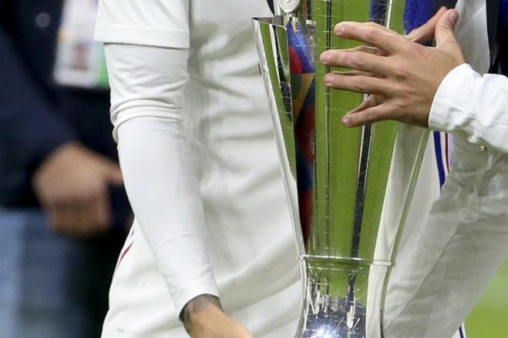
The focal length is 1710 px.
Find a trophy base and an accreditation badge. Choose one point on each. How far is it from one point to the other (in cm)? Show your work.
Trophy base: pixel (342, 299), depth ≈ 164.3 cm
Accreditation badge: pixel (80, 41), depth ≈ 224.3 cm
Offset in the image plane ≈ 45.5 cm
Depth offset = 224.3 - 164.3 = 60.0 cm
Total distance = √(offset in the image plane² + depth offset²) = √(45.5² + 60.0²) = 75.3 cm
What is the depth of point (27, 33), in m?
2.16
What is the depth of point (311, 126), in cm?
162.6
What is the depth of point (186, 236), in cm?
178.4
